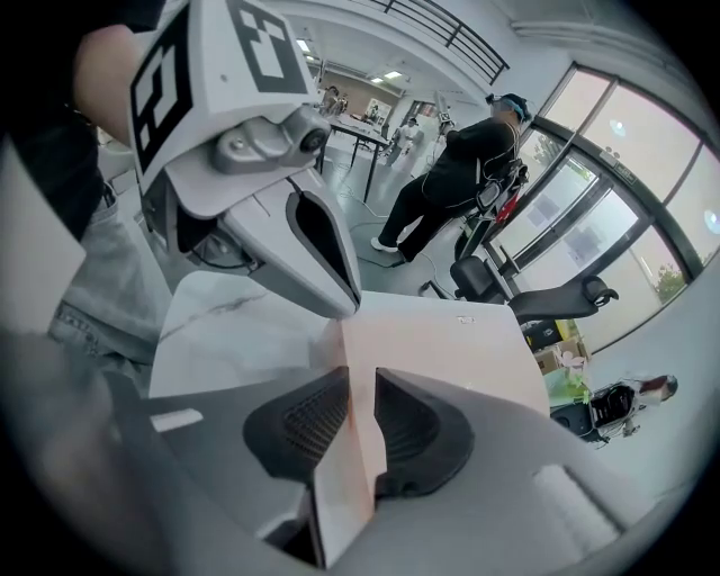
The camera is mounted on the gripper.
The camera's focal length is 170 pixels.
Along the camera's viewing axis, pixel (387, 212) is 2.0m out.
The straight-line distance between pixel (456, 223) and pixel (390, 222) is 2.2m.
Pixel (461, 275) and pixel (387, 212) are 1.4m apart.
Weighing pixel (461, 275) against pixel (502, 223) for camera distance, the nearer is pixel (461, 275).
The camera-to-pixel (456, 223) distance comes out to 2.8m.
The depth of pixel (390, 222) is 1.3m.
